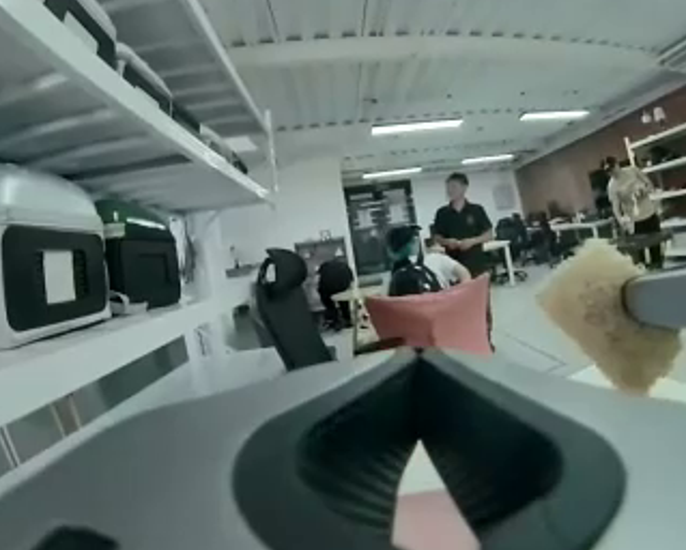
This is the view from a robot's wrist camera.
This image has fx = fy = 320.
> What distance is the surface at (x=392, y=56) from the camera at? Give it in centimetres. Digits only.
243.2
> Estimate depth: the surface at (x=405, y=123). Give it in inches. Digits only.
142.4
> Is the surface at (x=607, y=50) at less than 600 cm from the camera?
Yes
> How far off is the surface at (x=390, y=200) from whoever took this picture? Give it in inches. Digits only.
199.9
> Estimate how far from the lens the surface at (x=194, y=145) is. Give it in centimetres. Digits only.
80.7
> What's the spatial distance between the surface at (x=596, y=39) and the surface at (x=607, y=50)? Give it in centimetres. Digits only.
31.3
